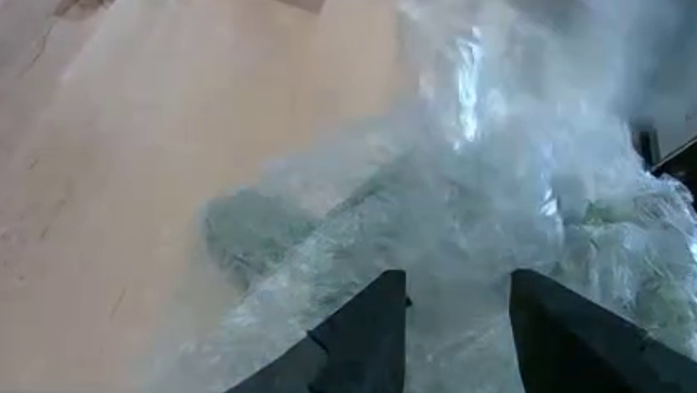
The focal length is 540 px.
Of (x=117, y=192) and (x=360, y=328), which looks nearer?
(x=360, y=328)

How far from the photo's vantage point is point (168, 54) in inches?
9.73

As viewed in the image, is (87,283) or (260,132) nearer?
(87,283)

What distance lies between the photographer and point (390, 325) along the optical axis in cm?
8.1

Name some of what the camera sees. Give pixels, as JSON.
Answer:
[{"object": "bubble wrap", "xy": [528, 235]}]

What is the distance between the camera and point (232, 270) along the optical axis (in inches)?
8.00

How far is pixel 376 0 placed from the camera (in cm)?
29.9

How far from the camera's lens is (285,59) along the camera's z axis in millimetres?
262

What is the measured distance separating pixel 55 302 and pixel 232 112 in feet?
0.330

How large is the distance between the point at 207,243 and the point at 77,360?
0.056 meters

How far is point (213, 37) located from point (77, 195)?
0.098m

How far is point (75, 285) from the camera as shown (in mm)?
189

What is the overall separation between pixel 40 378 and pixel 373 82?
18.2cm

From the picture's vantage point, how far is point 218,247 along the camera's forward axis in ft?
0.676

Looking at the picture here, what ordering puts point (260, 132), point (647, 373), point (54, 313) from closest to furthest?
point (647, 373) < point (54, 313) < point (260, 132)

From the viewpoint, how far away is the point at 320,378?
0.065m

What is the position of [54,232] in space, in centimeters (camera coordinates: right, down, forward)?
(-10.2, 1.3, 19.6)

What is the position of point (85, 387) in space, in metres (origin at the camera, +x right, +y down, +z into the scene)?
(-0.081, 0.059, 0.174)
